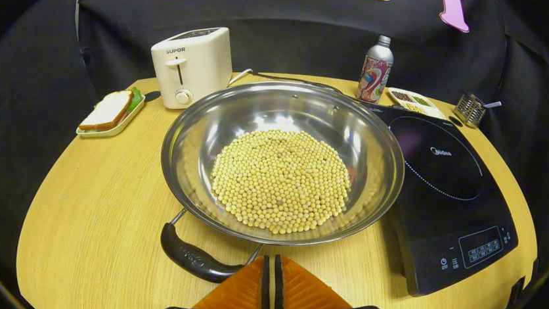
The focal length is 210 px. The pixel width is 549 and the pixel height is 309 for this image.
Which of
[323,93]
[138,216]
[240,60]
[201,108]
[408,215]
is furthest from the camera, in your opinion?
[240,60]

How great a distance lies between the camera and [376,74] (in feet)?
1.225

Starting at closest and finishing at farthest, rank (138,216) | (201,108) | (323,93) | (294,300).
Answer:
(294,300)
(138,216)
(201,108)
(323,93)

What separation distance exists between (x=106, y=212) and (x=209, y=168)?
16.1cm

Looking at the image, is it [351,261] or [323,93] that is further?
[323,93]

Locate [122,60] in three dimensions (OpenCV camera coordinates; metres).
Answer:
(-0.504, -0.371, 0.496)

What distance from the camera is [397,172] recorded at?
0.582ft

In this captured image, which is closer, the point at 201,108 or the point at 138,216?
the point at 138,216

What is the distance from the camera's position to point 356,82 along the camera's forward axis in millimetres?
521

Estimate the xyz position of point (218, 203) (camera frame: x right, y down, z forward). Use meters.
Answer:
(-0.060, 0.058, 0.210)

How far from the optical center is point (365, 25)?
501 mm

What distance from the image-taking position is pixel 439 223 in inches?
6.21

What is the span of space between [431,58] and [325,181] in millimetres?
741

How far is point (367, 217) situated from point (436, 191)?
0.122m

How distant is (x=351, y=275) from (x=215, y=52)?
1.372 ft

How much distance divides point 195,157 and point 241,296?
7.15 inches

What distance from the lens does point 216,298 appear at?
0.263 ft

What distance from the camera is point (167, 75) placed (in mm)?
308

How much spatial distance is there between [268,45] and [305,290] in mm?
664

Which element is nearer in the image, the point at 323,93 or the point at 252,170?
the point at 252,170

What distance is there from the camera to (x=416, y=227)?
0.158 meters

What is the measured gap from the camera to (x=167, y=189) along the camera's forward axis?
0.774 ft

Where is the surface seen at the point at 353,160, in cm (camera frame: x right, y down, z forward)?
(10.0, 0.7, 25.4)
